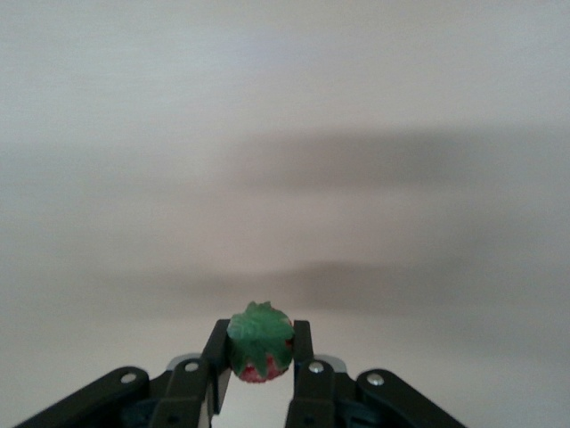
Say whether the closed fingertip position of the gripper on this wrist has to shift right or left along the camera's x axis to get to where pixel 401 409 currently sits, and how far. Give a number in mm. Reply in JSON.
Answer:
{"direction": "right", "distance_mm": 42}

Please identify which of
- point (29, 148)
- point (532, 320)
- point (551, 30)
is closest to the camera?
point (551, 30)

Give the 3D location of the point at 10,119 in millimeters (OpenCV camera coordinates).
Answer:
(-162, -56, 200)

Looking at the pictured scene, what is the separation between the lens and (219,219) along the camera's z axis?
21.3 centimetres

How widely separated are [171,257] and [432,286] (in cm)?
16.9

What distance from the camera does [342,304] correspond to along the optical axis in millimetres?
227

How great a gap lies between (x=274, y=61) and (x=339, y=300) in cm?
15.0

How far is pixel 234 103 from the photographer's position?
19.2 cm

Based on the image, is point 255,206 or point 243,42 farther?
point 255,206

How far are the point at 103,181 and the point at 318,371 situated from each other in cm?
17.1

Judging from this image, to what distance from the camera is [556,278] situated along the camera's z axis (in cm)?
21.6

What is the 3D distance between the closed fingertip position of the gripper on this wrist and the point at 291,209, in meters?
0.08

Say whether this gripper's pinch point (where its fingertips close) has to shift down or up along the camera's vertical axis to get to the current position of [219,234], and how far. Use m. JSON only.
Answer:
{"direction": "up", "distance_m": 0.048}

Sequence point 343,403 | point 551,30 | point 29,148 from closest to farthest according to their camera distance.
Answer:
point 343,403
point 551,30
point 29,148

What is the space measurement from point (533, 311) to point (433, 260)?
78 millimetres

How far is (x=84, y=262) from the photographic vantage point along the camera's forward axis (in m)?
0.23

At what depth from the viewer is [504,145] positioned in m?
0.19

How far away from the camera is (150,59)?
0.613ft

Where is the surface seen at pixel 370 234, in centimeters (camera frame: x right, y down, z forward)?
(5.1, 1.1, 21.2)

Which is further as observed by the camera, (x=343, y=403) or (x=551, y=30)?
(x=551, y=30)

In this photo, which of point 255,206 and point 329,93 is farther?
point 255,206

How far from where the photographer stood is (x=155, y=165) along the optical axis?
20.4cm

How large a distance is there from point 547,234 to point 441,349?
0.10 metres

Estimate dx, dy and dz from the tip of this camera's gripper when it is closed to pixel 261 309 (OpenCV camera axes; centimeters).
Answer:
(0.0, -1.9, -1.4)

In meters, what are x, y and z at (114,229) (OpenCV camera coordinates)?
(-0.110, 0.009, 0.218)

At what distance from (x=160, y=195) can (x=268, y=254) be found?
7.5 centimetres

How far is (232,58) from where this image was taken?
0.18m
